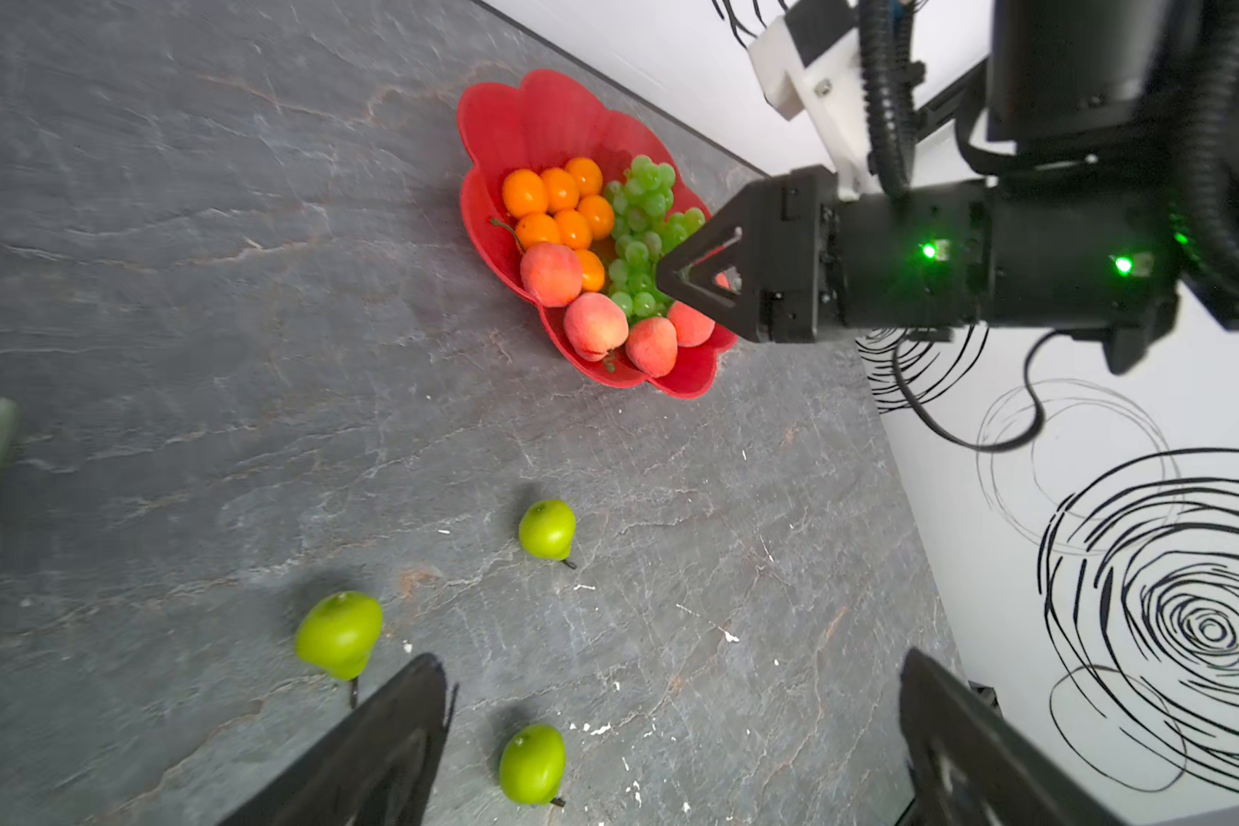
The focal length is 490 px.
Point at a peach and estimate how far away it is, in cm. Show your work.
Position in the image: (594, 320)
Endpoints: (577, 299), (612, 349)
Size in pixels = √((612 - 577)² + (349 - 299)²) = 61 px
Actual size ≈ 3.9 cm
Depth = focal length × actual size / size in pixels = 490 × 3.9 / 61 = 31.3 cm
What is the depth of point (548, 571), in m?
0.295
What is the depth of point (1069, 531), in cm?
60.1
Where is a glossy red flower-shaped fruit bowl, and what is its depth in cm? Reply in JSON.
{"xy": [541, 123], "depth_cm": 37.0}
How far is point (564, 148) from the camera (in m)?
0.396
